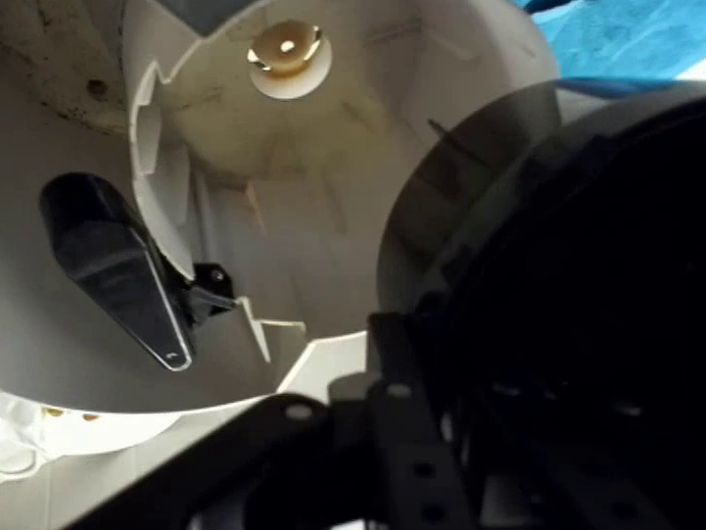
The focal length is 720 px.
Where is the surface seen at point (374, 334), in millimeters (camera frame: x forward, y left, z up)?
(158, -4, -15)

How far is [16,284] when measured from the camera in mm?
306

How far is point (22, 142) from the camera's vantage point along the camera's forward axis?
1.184 feet

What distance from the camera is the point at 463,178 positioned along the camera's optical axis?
170mm

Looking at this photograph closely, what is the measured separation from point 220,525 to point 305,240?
0.234 m

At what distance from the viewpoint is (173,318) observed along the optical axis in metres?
0.278

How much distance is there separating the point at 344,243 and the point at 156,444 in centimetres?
53.4

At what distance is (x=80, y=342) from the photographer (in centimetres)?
31.3

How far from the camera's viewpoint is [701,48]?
64.2 centimetres

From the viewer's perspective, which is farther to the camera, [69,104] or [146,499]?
[69,104]

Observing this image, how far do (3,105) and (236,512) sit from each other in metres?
0.328

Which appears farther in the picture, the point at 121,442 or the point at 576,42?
the point at 121,442

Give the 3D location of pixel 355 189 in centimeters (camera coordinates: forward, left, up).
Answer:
(32.7, -0.1, 3.4)

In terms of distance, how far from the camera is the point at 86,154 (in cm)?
39.8

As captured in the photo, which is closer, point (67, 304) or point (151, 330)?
point (151, 330)

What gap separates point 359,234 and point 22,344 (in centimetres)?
15.3

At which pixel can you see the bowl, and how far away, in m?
(681, 278), 0.205 m

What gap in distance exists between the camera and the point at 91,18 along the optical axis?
0.387 m
